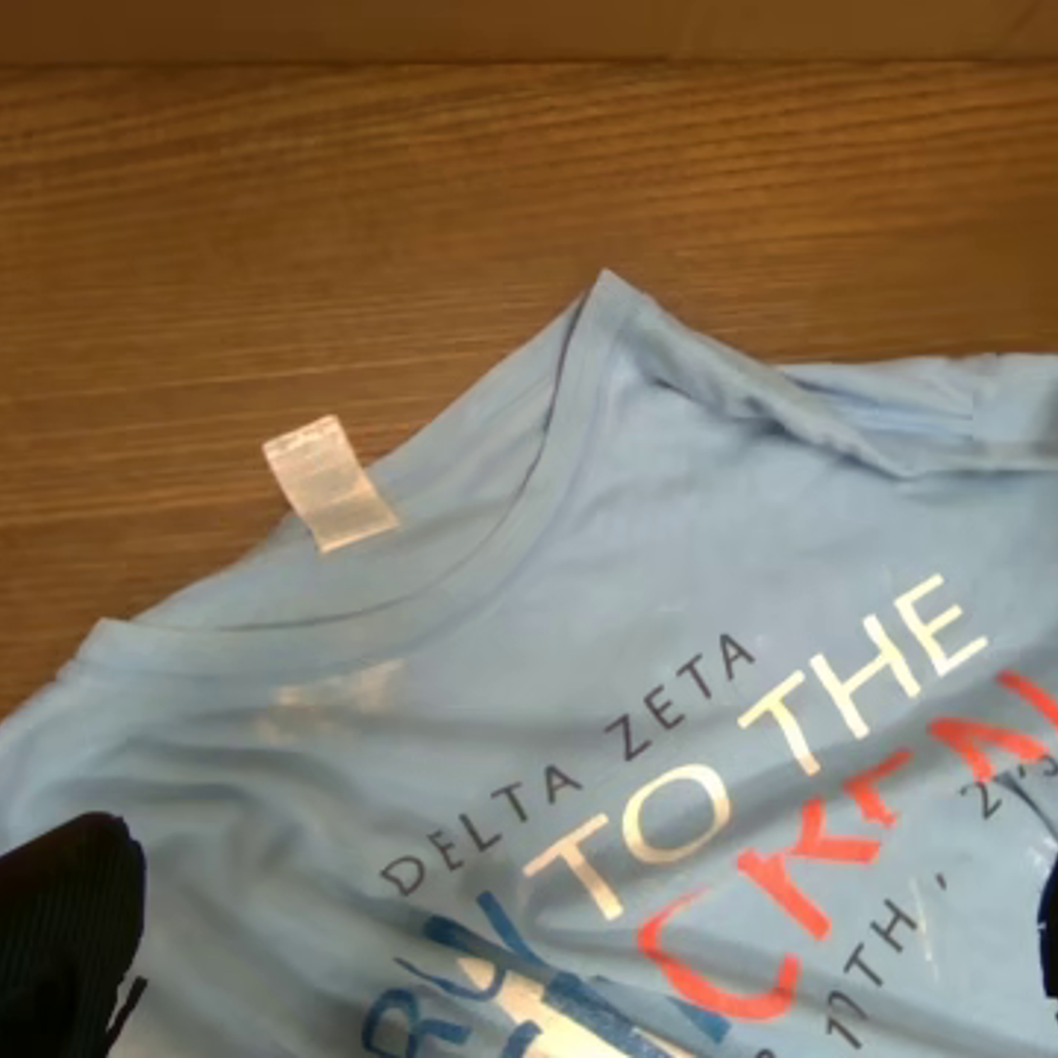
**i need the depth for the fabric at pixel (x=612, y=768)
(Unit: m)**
Somewhere near 0.319 m.

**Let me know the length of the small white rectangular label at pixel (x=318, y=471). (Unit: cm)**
It's about 4.4 cm long.

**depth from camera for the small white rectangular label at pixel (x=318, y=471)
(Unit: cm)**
The small white rectangular label at pixel (x=318, y=471) sits about 32.4 cm away.

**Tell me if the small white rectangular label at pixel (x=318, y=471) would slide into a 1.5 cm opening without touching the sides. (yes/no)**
no

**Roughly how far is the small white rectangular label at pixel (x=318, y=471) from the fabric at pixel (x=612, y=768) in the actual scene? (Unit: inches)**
About 5.5 in, straight-line.

